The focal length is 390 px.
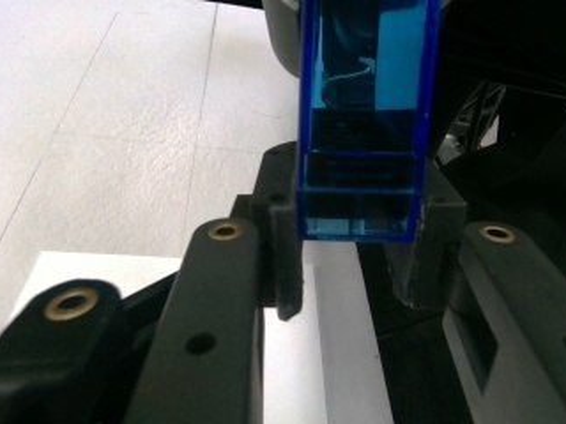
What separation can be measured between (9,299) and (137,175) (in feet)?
0.322

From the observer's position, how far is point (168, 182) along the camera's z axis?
25.8 centimetres

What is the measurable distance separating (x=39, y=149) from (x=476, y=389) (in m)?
0.279

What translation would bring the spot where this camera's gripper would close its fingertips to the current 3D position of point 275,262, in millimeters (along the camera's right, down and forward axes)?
(-15, 16, -19)

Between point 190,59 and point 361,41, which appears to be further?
point 190,59

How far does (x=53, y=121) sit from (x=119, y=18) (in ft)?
0.530

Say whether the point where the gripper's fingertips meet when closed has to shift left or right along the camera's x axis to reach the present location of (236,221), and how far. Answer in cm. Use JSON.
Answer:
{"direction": "left", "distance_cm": 2.4}

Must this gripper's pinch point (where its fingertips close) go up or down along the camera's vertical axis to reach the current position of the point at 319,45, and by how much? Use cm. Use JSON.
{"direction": "up", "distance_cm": 3.3}

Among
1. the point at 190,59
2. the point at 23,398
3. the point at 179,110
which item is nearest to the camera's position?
the point at 23,398

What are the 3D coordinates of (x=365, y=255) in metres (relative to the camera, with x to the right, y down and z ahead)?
(0.056, 0.029, 0.257)

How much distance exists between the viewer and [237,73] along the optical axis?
0.356m

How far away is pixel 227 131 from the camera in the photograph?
301 mm

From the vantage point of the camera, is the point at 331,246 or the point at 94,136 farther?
the point at 94,136

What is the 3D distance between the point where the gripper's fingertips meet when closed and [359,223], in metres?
0.018

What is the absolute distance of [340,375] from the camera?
193 millimetres

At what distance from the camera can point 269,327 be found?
204mm

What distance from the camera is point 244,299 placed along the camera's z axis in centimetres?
6.3

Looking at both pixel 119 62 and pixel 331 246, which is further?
pixel 119 62

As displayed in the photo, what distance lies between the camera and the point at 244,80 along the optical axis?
0.351 meters

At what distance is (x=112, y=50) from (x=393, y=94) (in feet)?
1.088

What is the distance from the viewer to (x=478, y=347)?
7.5cm

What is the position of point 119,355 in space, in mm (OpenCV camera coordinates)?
(-26, 23, 64)

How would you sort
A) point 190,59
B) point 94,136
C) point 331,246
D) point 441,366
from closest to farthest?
1. point 441,366
2. point 331,246
3. point 94,136
4. point 190,59

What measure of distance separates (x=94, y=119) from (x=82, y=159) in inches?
1.66

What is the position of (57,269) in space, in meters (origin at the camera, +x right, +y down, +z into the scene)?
(-0.116, 0.030, 0.208)

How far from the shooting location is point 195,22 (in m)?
0.406

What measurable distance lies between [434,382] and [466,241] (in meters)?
0.157
